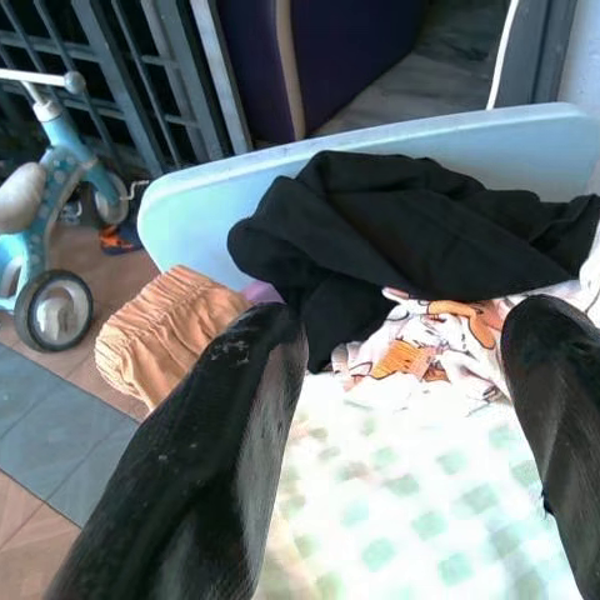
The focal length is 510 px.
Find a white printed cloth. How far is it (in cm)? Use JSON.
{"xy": [469, 339], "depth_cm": 27.3}
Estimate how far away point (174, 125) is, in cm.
115.7
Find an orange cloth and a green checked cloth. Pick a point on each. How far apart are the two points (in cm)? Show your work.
Orange cloth: pixel (158, 339), depth ≈ 30.4 cm
Green checked cloth: pixel (406, 501), depth ≈ 24.3 cm
Difference across the image ≈ 16.4 cm
Depth difference = 30.4 - 24.3 = 6.1 cm
Total distance = √(difference across the image² + depth difference²) = √(16.4² + 6.1²) = 17.5 cm
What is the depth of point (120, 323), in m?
0.30
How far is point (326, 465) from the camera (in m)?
0.27
